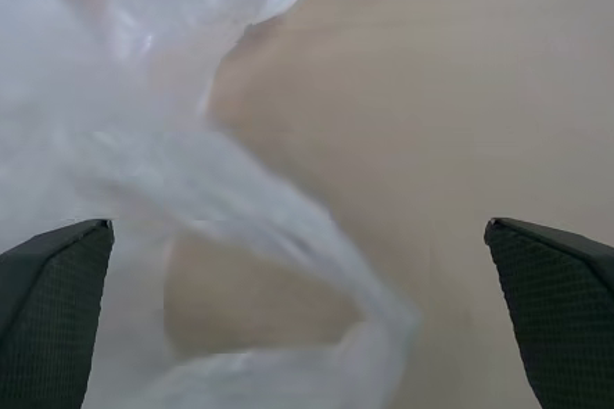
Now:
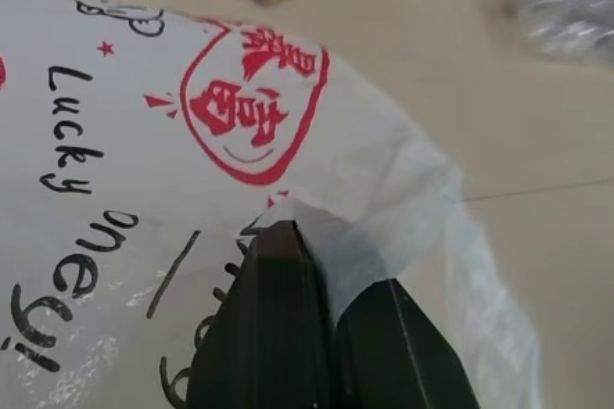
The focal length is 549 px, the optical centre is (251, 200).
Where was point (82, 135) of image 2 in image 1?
out of view
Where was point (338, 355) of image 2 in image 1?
out of view
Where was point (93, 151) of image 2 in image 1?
out of view
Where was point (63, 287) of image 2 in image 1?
out of view
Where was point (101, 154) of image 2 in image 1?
out of view
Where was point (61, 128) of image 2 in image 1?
out of view
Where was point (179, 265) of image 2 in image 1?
out of view
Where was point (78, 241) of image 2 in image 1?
out of view
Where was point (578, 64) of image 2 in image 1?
out of view
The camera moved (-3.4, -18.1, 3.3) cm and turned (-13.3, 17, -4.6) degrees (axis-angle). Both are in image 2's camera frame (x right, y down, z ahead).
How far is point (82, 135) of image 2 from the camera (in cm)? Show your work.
In image 1: out of view, so can't triangulate
Estimated depth ~ 12.5 cm
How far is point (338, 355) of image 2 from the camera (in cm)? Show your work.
In image 1: out of view, so can't triangulate
Estimated depth ~ 6.5 cm
